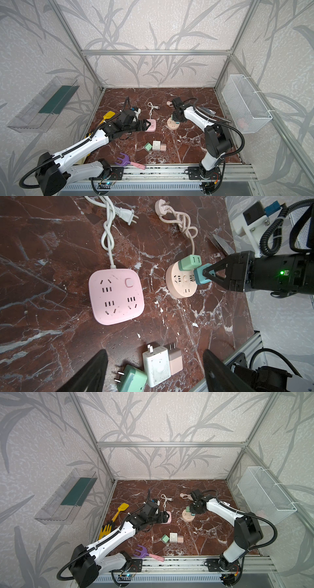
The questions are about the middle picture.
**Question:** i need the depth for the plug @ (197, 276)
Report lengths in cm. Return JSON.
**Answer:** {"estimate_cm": 30.1}

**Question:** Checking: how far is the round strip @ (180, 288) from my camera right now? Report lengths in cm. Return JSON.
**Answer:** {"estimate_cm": 29.9}

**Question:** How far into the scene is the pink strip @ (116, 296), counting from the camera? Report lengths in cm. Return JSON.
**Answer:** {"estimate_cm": 21.2}

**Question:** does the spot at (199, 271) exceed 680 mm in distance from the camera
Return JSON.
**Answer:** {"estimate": false}

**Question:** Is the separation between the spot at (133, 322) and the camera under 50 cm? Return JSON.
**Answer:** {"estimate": true}

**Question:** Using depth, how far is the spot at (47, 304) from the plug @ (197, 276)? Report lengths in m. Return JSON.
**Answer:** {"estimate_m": 0.324}

